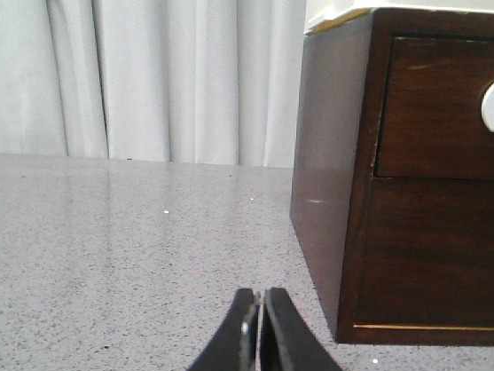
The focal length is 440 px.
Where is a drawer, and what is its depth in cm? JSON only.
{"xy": [435, 135], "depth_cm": 25.8}
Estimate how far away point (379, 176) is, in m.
0.264
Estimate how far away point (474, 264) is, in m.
0.283
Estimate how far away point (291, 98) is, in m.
0.721
